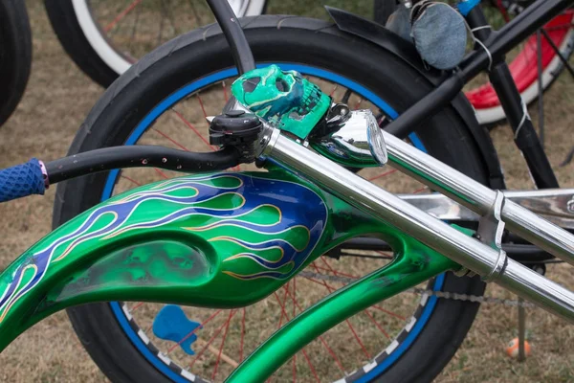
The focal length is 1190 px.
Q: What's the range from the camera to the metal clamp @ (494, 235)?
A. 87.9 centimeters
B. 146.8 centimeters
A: B
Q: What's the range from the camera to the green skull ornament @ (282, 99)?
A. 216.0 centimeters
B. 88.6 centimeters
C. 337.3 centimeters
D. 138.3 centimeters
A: D
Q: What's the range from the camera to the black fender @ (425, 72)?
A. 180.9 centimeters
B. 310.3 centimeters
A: A
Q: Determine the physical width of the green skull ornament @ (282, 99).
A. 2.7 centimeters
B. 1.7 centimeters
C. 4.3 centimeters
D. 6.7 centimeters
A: D
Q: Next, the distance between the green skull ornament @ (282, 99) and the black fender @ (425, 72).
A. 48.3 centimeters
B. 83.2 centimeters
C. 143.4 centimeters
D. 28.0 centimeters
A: A
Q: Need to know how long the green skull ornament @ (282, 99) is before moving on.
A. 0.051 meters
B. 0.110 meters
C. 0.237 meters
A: B
